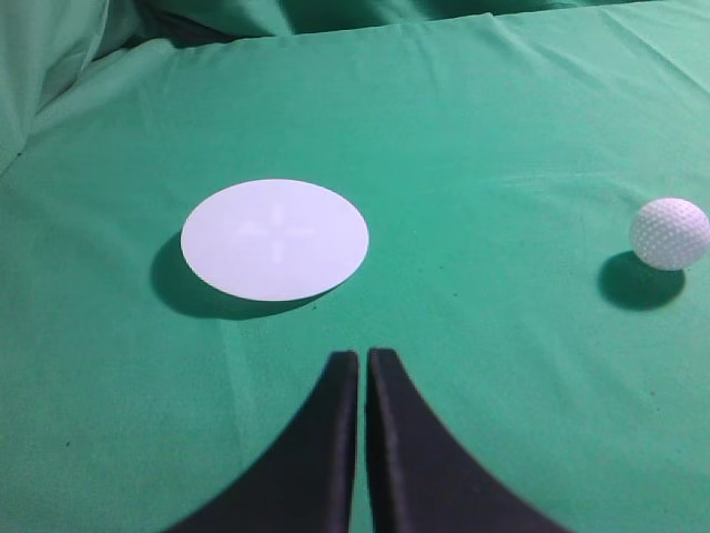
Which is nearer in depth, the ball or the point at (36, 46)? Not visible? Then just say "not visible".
The ball.
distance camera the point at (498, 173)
15.9 inches.
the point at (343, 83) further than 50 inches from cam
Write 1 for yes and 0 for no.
0
